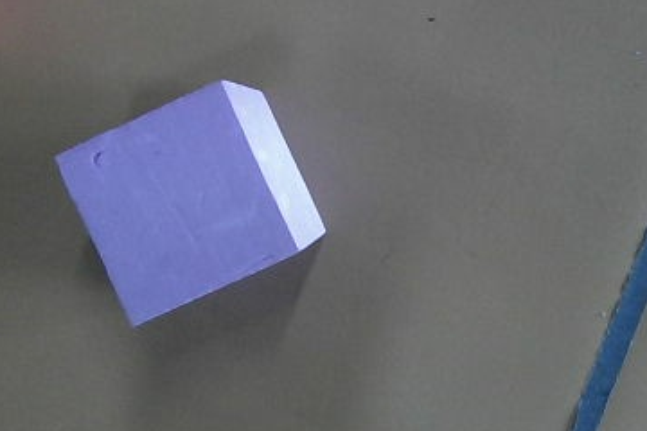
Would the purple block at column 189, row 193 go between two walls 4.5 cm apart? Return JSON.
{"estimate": false}
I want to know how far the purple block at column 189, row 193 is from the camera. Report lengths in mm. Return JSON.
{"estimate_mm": 261}
